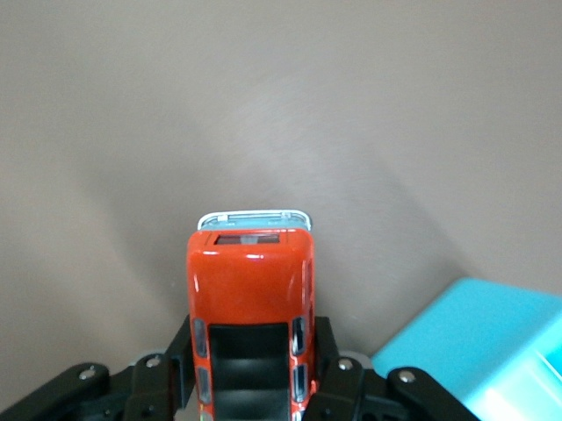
Seen from the camera, the bus @ (252, 281) lies at a depth of 4.4 in.
Looking through the camera, the surface at (110, 392) is about 4.2 in away.
For the surface at (162, 403) versus the surface at (449, 153), closer to the camera is the surface at (162, 403).
From where the picture was taken, the surface at (18, 279) is about 9.4 in away.
From the viewpoint of this photo, the blue box @ (491, 343) is 6.2 in away.
Along the camera's viewing axis, the surface at (163, 360) is 4.6 in out.
The Euclidean distance from the blue box @ (491, 343) to the bus @ (252, 281) measures 4.8 in.
The distance between the lens and the surface at (391, 342) is 9.3 in.
